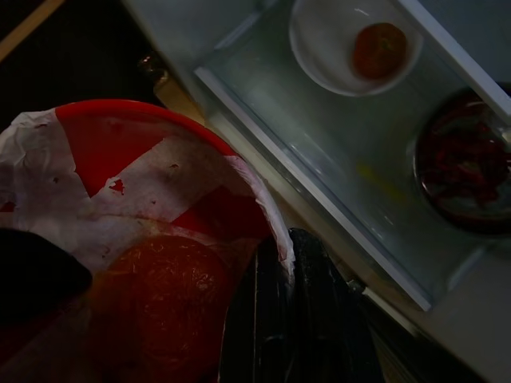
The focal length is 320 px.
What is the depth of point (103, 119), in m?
0.102
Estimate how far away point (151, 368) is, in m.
0.126
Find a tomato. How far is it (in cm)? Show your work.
Location: (380, 44)
Edges: (379, 23), (379, 78)
Span in the image = 78 - 23 = 55 px
Physical span ≈ 5.9 cm
Depth = focal length × physical span / span in the image = 320 × 5.9 / 55 = 34.3 cm
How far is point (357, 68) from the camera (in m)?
0.371
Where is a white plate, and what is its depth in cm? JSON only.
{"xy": [325, 27], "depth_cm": 37.5}
